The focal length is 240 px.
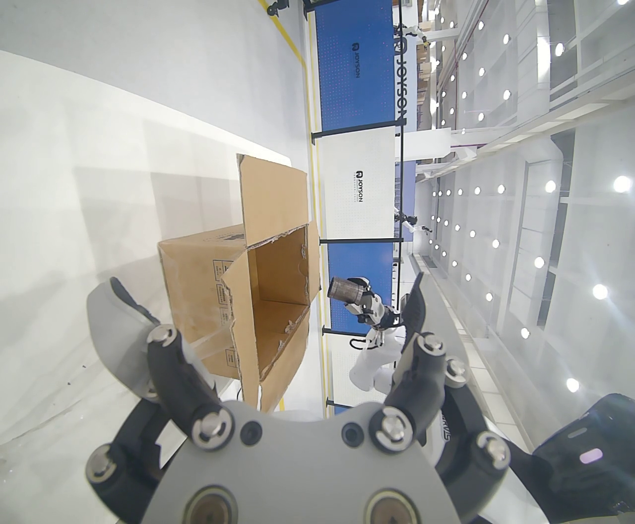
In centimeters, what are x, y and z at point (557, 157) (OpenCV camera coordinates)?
(448.8, -191.9, 381.3)

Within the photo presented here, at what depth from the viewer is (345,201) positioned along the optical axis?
127.72 inches

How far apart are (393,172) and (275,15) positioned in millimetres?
2009

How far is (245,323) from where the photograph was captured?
0.333 metres

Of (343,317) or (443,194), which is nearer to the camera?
(343,317)

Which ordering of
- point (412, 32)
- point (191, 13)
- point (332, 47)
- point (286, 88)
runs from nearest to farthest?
1. point (191, 13)
2. point (286, 88)
3. point (332, 47)
4. point (412, 32)

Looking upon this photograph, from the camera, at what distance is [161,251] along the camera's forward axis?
370mm

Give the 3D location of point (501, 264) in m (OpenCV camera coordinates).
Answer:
(4.484, -0.037, 5.202)

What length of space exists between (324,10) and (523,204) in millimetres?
4974

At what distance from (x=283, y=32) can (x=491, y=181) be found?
5.628 m

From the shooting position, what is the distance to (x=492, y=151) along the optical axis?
487.4cm

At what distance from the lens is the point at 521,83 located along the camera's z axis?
3783 mm

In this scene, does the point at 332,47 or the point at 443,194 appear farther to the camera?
the point at 443,194

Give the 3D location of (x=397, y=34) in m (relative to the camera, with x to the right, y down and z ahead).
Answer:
(1.102, -2.705, 2.596)

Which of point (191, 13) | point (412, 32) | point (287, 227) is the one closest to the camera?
point (287, 227)

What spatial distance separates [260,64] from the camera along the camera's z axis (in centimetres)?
187.0

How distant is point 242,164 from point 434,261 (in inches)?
309.33

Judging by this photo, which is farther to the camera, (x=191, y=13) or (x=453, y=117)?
(x=453, y=117)

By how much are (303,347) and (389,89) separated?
3.286 m

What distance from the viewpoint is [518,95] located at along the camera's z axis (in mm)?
3917

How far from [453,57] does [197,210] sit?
784.4 cm

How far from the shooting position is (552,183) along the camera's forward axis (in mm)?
3966

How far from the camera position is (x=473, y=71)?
5.067 meters
